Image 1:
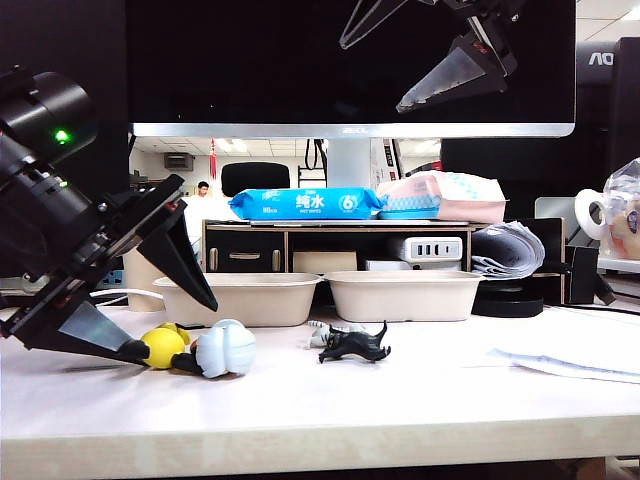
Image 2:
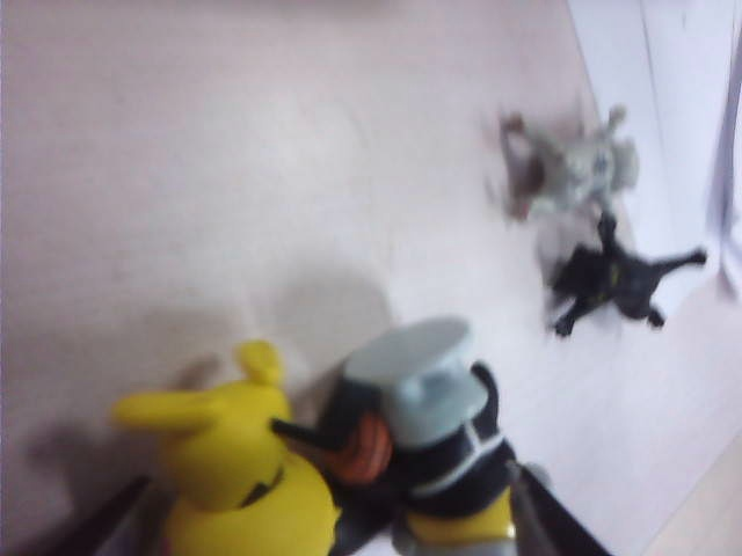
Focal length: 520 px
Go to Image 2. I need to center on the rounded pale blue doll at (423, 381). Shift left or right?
right

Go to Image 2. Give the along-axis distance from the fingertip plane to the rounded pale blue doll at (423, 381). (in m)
0.027 m

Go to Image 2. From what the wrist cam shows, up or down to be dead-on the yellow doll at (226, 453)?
up

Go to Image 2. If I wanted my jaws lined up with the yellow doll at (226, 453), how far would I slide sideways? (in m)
left 0.015 m

